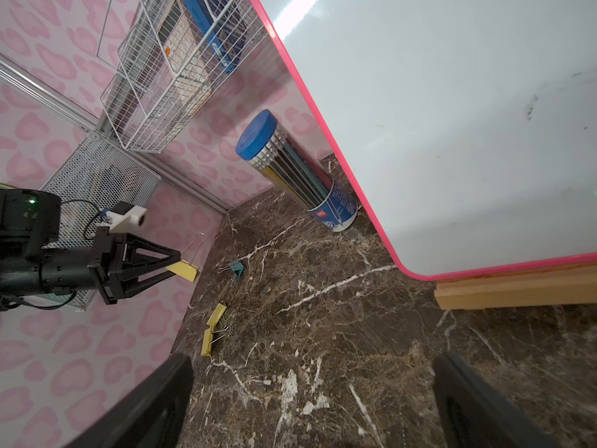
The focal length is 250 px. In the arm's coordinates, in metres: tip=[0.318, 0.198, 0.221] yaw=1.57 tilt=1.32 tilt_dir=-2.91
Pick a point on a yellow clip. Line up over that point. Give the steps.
Yellow clip: pixel (185, 269)
Going straight down, the gripper lands at: (479, 430)
Offset right in the image ≈ -0.306 m
Offset up in the image ≈ 0.199 m
Image right, in the arm's axes = (cos(yaw), sin(yaw)) = (cos(1.57), sin(1.57)) = (0.001, 1.000)
Image up, in the arm's axes = (-sin(yaw), cos(yaw)) = (-1.000, 0.001)
Move = offset right · image right + offset up · image up = -0.306 · (0.001, 1.000) + 0.199 · (-1.000, 0.001) = (-0.199, -0.306) m
Target = tip + move = (0.318, 0.198) + (-0.199, -0.306) = (0.119, -0.108) m
Length of the move = √((-0.199)² + (-0.306)²) = 0.365 m
Already lined up (within 0.02 m)? 0.365 ≥ 0.02, so no
